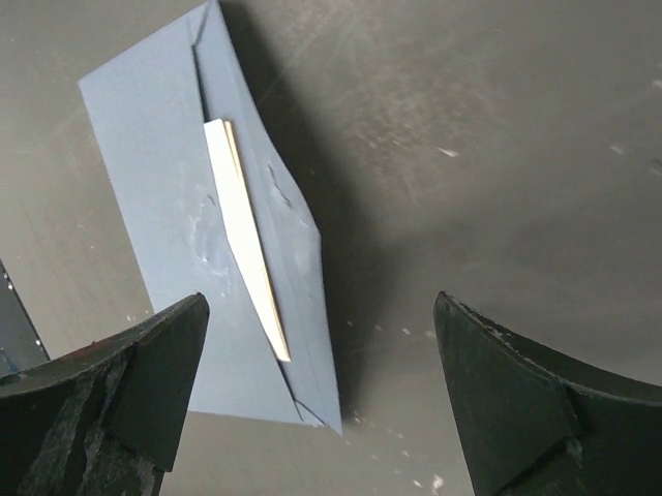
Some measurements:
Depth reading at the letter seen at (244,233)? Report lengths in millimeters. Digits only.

211

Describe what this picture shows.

A pale blue-grey envelope with cream paper sticking out of its opening lies on a scuffed grey surface, between two dark gripper fingers.

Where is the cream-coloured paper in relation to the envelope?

Partly inside the envelope

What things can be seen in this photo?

A pale blue-grey envelope, cream-coloured paper, a scuffed grey surface, two dark gripper fingers and part of a dark object at the left edge.

